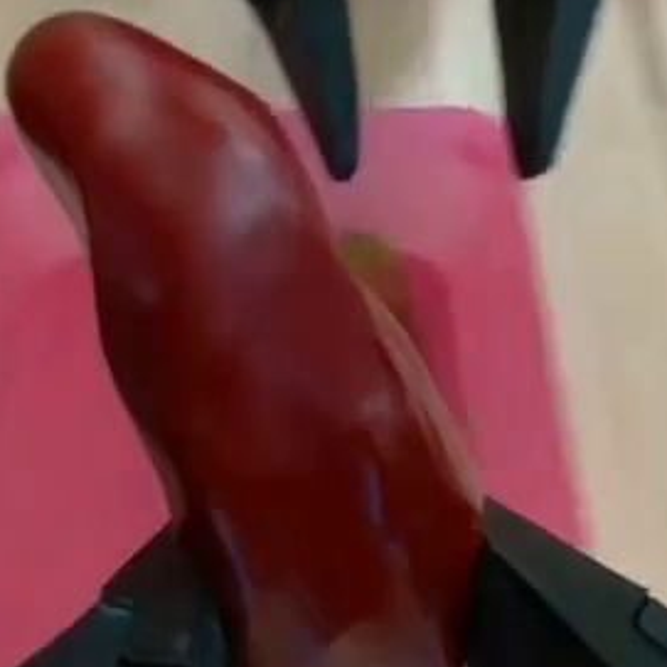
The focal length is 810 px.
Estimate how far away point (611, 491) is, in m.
0.279
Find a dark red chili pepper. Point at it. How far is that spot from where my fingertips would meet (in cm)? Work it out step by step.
Where the fingertips would meet: at (344, 541), depth ≈ 10.9 cm
Dark red chili pepper: at (279, 392), depth ≈ 7.5 cm
Ahead = object depth − fingertip depth = 7.5 − 10.9 = -3.4 cm
Right of the fingertips ≈ -0.9 cm
Down from the fingertips ≈ -2.0 cm
Distance = √(ahead² + right² + down²) = √((-3.4)² + (-0.9)² + (-2.0)²) = 4.0 cm
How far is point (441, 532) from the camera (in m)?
0.086
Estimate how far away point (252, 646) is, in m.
0.087
